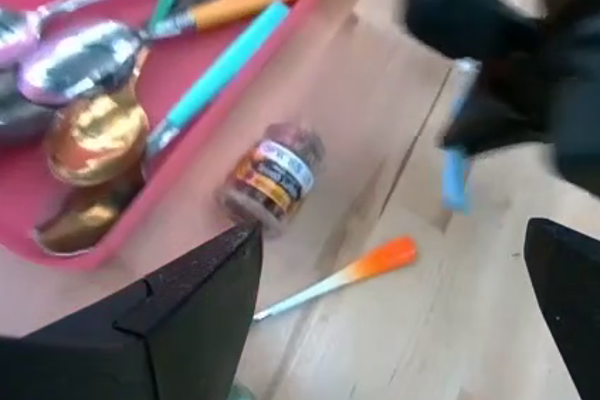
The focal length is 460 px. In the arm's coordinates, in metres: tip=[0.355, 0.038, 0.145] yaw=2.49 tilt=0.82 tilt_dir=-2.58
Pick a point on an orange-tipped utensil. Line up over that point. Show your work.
Orange-tipped utensil: at (353, 273)
Going straight down, the gripper lands at: (271, 300)
Offset right in the image ~ 0.046 m
Offset up in the image ~ 0.017 m
Image right, in the arm's axes = (cos(yaw), sin(yaw)) = (cos(2.49), sin(2.49)) = (-0.795, 0.606)
Image up, in the arm's axes = (-sin(yaw), cos(yaw)) = (-0.606, -0.795)
Move = offset right * image right + offset up * image up = 0.046 * (-0.795, 0.606) + 0.017 * (-0.606, -0.795) = (-0.047, 0.014) m
Goal = tip + move = (0.355, 0.038) + (-0.047, 0.014) = (0.308, 0.052) m
Distance to move = sqrt((-0.047)**2 + 0.014**2) = 0.049 m
Already lined up (within 0.02 m)? 0.049 >= 0.02, so no
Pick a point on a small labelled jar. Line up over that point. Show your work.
Small labelled jar: at (273, 175)
Going straight down, the gripper lands at: (271, 300)
Offset right in the image ~ -0.011 m
Offset up in the image ~ 0.056 m
Image right, in the arm's axes = (cos(yaw), sin(yaw)) = (cos(2.49), sin(2.49)) = (-0.795, 0.606)
Image up, in the arm's axes = (-sin(yaw), cos(yaw)) = (-0.606, -0.795)
Move = offset right * image right + offset up * image up = -0.011 * (-0.795, 0.606) + 0.056 * (-0.606, -0.795) = (-0.025, -0.051) m
Goal = tip + move = (0.355, 0.038) + (-0.025, -0.051) = (0.330, -0.013) m
Distance to move = sqrt((-0.025)**2 + (-0.051)**2) = 0.057 m
Already lined up (within 0.02 m)? 0.057 >= 0.02, so no
